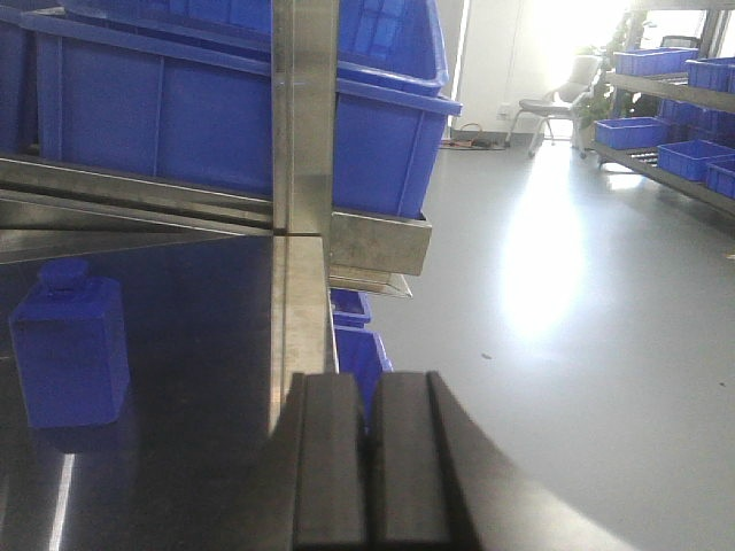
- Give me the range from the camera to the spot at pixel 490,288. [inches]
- I'd say 81.0in.
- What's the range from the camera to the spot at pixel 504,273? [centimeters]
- Maybe 218.7cm.
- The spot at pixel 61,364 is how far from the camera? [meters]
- 0.292m.
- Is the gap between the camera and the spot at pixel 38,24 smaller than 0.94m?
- yes
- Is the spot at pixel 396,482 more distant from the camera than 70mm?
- yes
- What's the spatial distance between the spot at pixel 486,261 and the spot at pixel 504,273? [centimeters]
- Estimated: 12.0cm.
